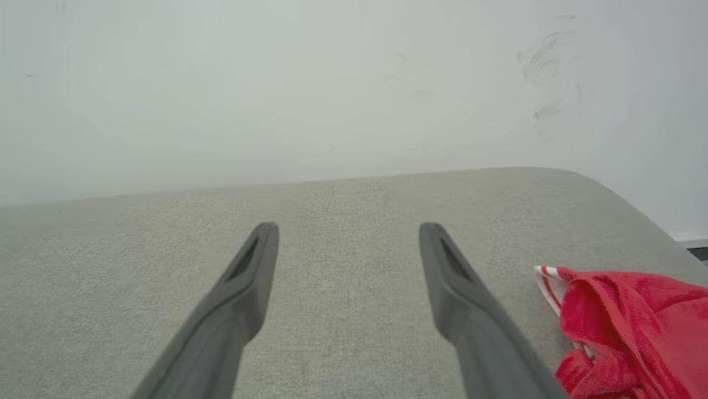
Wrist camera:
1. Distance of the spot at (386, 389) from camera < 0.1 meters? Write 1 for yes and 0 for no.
0
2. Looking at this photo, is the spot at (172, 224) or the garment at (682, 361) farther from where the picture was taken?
The spot at (172, 224)
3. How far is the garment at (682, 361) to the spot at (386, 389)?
About 16.8 centimeters
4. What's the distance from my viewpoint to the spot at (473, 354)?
About 7.1 centimeters
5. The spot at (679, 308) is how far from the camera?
About 23.7 centimeters
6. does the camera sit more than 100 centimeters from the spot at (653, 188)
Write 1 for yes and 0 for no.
0
